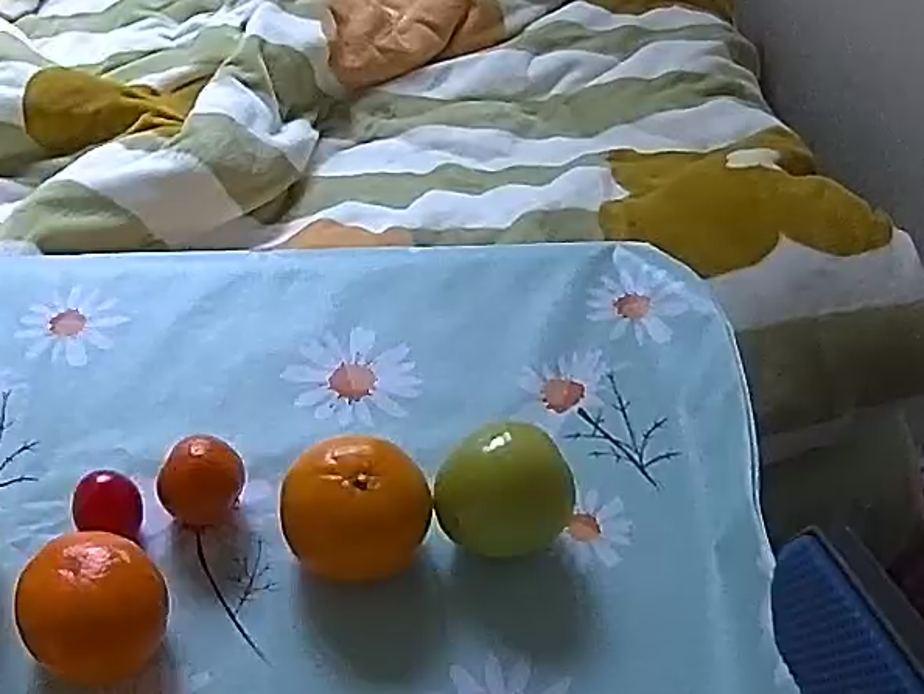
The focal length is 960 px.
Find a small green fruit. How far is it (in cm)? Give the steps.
Location: (504, 495)
Edges: (436, 490), (573, 490)
Size in the image = 573 - 436 = 137 px
True size ≈ 5.2 cm
Depth = focal length × true size / size in the image = 960 × 5.2 / 137 = 36.4 cm
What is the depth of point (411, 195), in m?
0.817
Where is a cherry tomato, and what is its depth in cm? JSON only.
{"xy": [108, 503], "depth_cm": 36.0}
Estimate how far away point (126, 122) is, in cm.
85.2
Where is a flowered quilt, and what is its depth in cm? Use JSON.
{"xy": [55, 59], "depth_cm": 91.2}
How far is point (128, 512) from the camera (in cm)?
36.3
